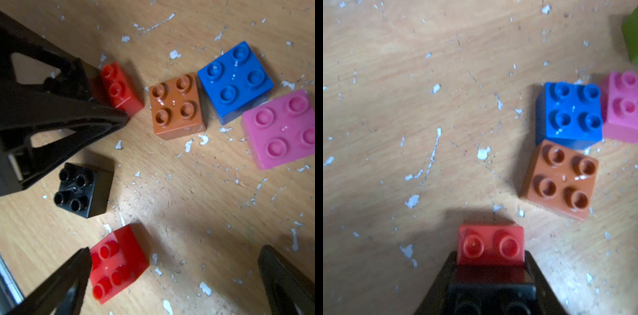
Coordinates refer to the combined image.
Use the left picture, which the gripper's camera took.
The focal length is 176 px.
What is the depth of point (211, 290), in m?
0.110
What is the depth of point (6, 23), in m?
0.094
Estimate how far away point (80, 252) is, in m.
0.089
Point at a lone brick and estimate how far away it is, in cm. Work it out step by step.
Location: (84, 191)
Edges: (59, 184), (108, 196)
Apparent span = sqrt((108 - 59)**2 + (196 - 184)**2) = 50 px
Real span ~ 3.6 cm
Depth = focal length * real span / apparent span = 176 * 3.6 / 50 = 12.7 cm
